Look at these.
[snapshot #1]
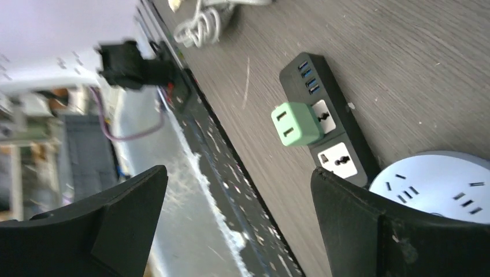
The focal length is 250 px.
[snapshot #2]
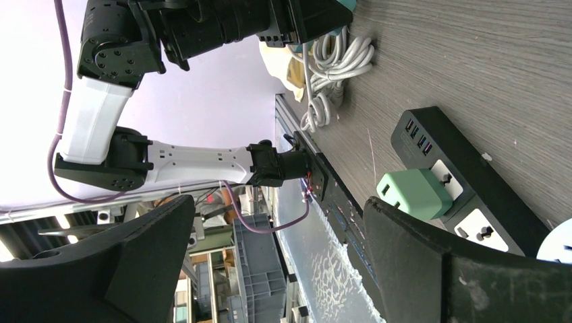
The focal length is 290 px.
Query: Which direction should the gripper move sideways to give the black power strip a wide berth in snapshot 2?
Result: Left.
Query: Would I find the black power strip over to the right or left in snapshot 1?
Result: Right.
